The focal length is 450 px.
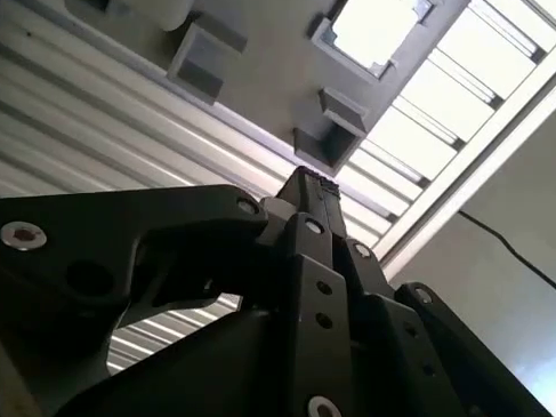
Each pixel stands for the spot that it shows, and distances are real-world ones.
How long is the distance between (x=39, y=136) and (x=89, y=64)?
0.237 feet

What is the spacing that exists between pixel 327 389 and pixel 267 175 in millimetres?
297

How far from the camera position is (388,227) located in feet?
1.253

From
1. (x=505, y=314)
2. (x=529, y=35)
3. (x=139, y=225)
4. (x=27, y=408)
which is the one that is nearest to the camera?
(x=27, y=408)

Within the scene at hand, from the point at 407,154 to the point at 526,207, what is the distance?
1.168 metres

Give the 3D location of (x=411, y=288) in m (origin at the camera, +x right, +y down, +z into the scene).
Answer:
(0.034, 0.020, 0.114)

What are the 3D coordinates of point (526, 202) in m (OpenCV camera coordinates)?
(0.742, -0.017, 1.311)

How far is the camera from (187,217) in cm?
9.5

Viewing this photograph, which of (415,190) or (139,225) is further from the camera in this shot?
(415,190)

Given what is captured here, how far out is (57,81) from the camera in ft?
1.053

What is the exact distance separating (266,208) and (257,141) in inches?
8.82

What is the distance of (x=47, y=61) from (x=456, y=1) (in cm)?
27.5

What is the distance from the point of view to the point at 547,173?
125.6 cm

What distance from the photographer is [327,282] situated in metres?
0.092

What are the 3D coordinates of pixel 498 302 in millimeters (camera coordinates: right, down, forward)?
(753, 320, 1505)

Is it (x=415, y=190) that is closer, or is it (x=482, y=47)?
(x=482, y=47)

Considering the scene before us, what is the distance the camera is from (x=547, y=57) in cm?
30.6

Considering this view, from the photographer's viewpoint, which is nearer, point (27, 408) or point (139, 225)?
point (27, 408)

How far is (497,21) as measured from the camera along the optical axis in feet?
0.968

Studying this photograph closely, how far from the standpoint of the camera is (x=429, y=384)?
75mm

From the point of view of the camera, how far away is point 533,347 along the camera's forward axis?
63.25 inches

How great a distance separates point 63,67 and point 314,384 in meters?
0.318

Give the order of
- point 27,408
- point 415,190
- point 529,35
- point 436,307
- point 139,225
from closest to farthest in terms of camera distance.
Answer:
point 27,408 → point 139,225 → point 436,307 → point 529,35 → point 415,190
